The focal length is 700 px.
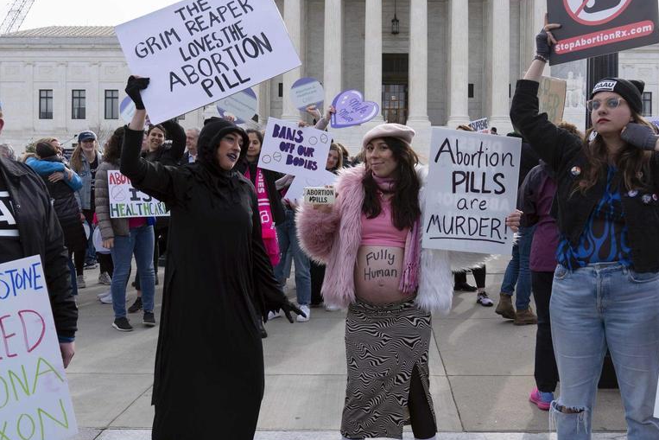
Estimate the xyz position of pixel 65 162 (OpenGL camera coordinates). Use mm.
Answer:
(-3440, 749, -9321)

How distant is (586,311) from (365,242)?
3.87 feet

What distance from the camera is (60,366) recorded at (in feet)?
10.0

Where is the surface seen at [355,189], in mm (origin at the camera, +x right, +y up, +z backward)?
(145, 167, -3836)

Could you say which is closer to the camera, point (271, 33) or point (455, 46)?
point (271, 33)

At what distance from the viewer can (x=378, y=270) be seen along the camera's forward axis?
3726 millimetres

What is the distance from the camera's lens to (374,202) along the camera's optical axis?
12.5 feet

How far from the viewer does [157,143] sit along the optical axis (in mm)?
7145

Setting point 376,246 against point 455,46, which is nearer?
point 376,246

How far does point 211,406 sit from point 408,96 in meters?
41.8

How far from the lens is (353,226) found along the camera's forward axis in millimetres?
3757

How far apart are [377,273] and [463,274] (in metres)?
6.43

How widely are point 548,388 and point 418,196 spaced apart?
6.39ft

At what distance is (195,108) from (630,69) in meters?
49.9

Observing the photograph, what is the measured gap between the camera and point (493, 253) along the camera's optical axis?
4034 millimetres

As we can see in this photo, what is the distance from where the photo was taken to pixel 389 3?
4720 centimetres

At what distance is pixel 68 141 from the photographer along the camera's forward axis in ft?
172

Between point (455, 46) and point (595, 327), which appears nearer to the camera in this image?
point (595, 327)

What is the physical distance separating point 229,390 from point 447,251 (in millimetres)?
1394

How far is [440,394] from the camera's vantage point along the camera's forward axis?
5268 mm

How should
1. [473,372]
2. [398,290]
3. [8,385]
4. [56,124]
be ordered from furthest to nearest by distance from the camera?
[56,124] → [473,372] → [398,290] → [8,385]

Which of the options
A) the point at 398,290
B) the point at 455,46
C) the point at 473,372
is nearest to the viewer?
the point at 398,290

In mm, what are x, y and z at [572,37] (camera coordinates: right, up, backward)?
(1451, 1089, -4087)
